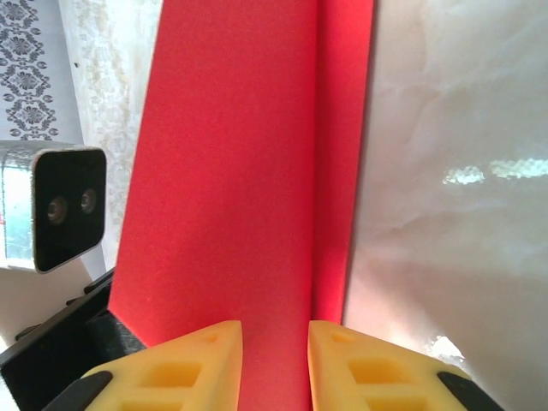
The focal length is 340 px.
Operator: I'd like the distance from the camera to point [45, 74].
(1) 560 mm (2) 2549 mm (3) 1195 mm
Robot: (1)
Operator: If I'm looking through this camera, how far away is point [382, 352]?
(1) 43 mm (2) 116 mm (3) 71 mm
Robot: (3)
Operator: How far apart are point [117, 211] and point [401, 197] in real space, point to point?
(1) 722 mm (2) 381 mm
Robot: (2)
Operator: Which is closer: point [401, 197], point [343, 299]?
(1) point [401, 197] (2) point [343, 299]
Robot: (1)
